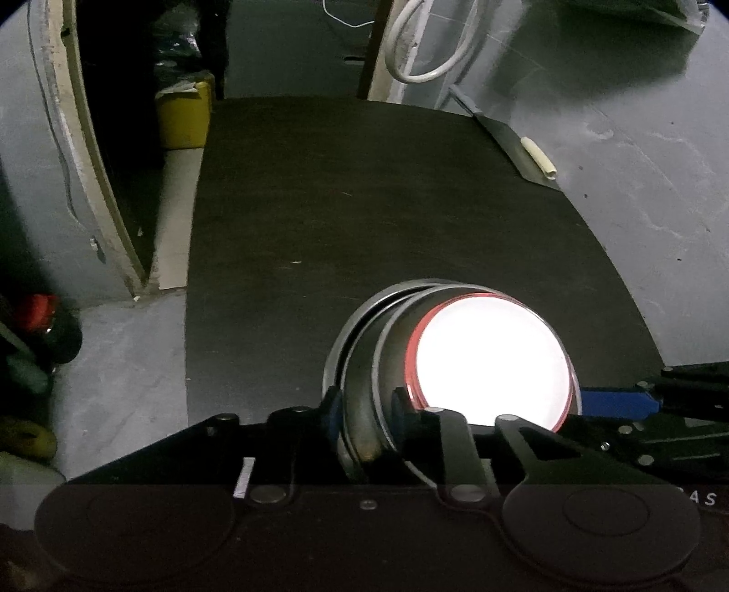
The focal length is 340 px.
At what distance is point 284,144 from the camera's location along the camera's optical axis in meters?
0.33

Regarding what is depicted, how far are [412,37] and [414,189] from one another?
0.51m

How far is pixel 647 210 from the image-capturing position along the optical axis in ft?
1.00

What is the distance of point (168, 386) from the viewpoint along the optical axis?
34.12 inches

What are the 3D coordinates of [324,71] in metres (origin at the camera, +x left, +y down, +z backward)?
(0.144, -0.777, -0.884)

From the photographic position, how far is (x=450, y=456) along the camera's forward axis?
0.08 m

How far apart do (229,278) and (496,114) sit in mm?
572

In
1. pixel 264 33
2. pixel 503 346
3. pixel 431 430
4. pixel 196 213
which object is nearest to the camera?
pixel 431 430

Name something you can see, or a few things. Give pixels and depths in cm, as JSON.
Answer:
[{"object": "dark table", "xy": [365, 205], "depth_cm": 30.4}, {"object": "yellow container", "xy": [185, 114], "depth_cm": 121.7}, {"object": "wider steel plate", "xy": [346, 328], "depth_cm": 19.9}, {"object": "steel bowl", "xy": [365, 428], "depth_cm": 15.5}]

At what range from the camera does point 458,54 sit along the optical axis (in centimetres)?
51.3

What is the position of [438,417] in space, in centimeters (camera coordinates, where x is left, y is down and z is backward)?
(-2.2, 3.3, -10.2)

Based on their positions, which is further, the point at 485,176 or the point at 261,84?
the point at 261,84

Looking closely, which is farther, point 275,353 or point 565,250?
point 565,250

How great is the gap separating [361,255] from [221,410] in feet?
0.52

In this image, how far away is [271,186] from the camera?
29.3 centimetres

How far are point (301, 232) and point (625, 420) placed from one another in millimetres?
259

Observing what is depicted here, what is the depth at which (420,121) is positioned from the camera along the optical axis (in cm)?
43.2

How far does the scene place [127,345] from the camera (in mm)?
890
